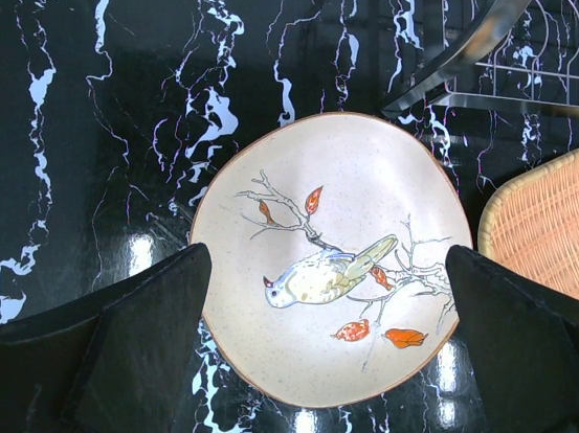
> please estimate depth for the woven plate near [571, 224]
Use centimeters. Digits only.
40
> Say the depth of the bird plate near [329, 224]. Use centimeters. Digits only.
30
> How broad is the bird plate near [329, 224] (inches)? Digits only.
8
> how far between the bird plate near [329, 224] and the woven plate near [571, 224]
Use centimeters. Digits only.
26
